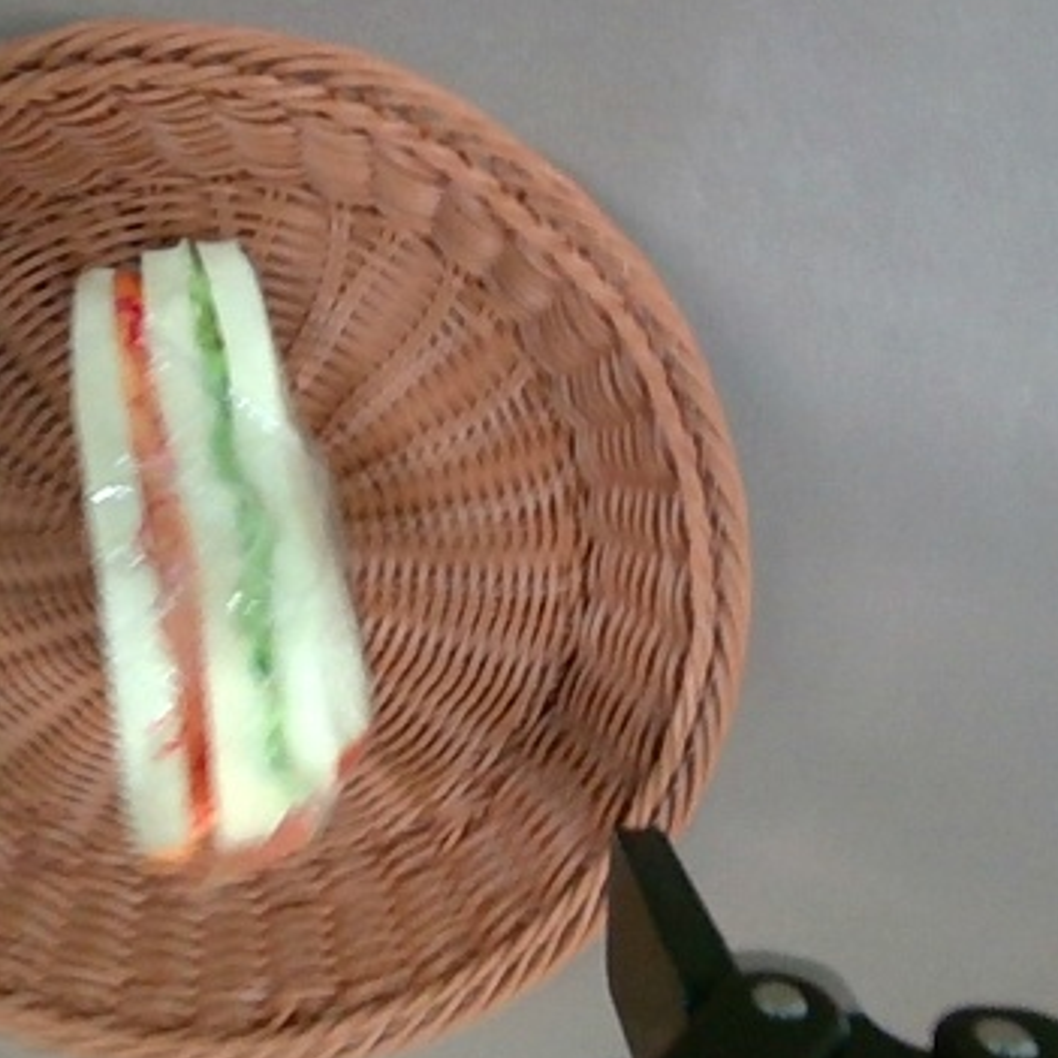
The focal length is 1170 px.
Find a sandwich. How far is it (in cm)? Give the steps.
Location: (212, 553)
Edge pixels: (181, 245), (258, 849)
Span in the image = √((258 − 181)² + (849 − 245)²) = 609 px
Real span ≈ 14.8 cm
Distance from the camera = focal length × real span / span in the image = 1170 × 14.8 / 609 = 28.4 cm
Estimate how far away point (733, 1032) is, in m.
0.099
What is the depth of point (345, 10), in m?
0.324
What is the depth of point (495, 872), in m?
0.344
